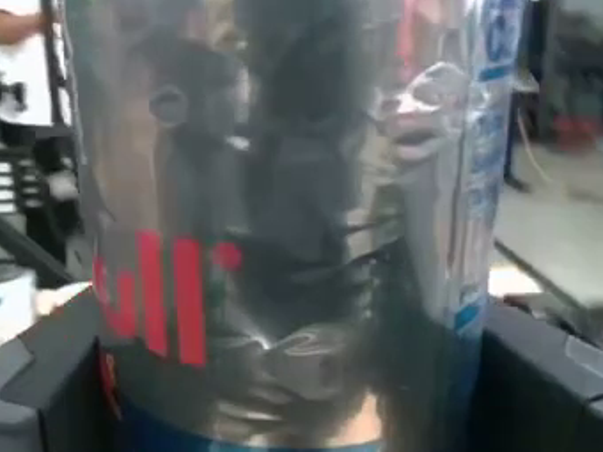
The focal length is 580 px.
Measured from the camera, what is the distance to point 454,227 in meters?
0.067

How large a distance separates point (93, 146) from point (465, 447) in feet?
0.215

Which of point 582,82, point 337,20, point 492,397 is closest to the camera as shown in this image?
point 337,20

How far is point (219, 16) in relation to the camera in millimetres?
54

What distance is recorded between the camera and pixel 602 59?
4909 millimetres

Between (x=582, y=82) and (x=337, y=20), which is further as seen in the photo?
(x=582, y=82)

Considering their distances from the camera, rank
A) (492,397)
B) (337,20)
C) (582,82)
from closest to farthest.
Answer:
(337,20) < (492,397) < (582,82)

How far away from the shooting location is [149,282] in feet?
0.210

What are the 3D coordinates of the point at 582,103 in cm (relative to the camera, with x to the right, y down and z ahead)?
(231.2, -102.5, 503.7)

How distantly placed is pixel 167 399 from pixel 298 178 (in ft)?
0.102

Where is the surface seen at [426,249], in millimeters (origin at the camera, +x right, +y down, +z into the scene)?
(13, 2, 66)

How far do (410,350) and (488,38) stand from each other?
0.035 m

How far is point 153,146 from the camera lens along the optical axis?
2.32 inches

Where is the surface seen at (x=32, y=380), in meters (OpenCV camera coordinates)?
(-0.030, 0.017, 0.062)

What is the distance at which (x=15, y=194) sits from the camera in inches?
67.77

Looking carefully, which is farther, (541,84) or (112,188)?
(541,84)

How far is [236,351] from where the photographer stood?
6.4cm

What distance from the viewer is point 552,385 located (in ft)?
0.227

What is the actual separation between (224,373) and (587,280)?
125.20 inches

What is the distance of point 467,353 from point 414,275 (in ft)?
0.054

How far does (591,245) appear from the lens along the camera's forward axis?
11.125ft

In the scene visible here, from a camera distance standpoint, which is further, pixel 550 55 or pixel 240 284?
pixel 550 55

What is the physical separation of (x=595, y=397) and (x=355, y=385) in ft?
0.080
